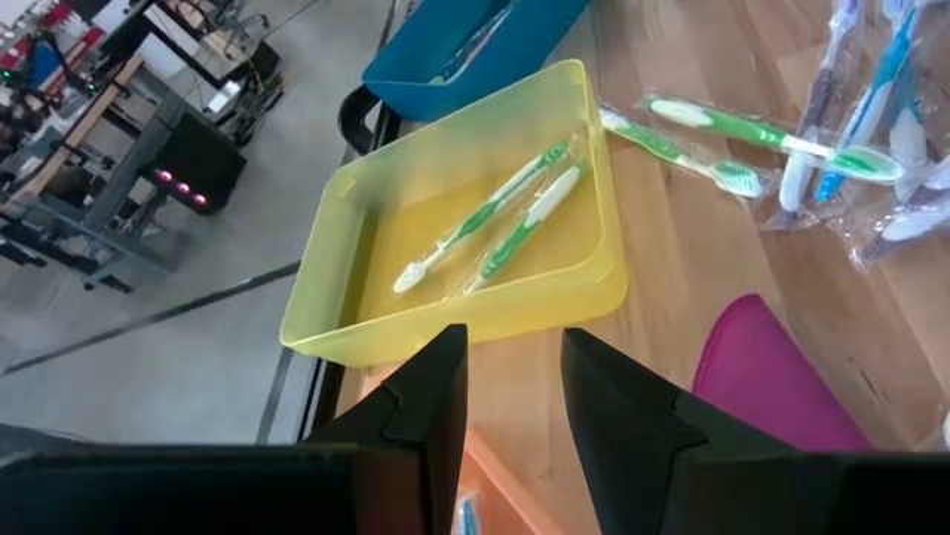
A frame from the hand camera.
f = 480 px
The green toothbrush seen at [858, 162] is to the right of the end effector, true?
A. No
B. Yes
B

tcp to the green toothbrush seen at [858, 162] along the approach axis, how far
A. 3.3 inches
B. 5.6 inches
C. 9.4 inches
B

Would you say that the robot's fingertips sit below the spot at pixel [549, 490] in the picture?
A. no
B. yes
A

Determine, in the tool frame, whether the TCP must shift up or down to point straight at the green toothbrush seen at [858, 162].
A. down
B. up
B

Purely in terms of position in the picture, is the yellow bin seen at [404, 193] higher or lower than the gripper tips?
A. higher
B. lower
A

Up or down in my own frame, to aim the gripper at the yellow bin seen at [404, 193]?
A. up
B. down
B

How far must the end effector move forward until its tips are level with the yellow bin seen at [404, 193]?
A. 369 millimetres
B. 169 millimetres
A

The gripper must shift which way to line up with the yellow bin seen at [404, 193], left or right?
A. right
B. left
B

